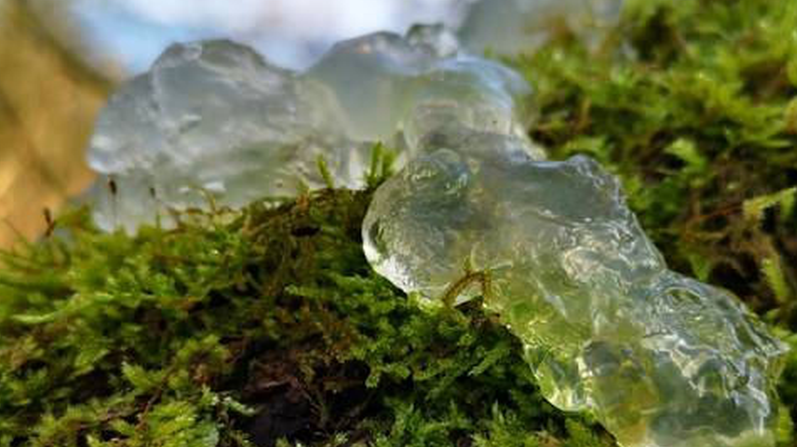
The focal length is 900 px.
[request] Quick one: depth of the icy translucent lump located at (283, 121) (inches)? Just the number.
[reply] 4.5
